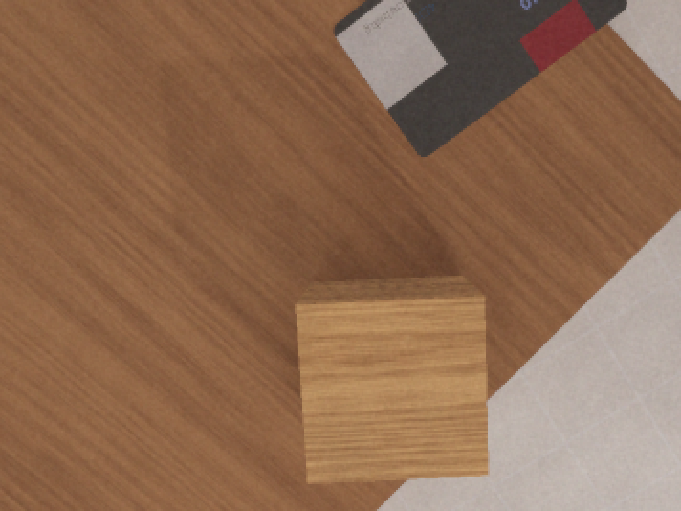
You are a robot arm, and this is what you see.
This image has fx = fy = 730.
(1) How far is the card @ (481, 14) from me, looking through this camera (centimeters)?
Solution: Around 25.2cm
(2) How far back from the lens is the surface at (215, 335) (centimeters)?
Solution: Around 26.6cm
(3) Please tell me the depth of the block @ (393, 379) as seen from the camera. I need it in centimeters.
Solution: Around 20.9cm
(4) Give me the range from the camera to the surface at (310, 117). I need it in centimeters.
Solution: Around 25.8cm
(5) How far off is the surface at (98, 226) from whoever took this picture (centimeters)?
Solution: Around 26.5cm
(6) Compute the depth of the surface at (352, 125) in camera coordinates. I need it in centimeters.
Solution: Around 25.8cm
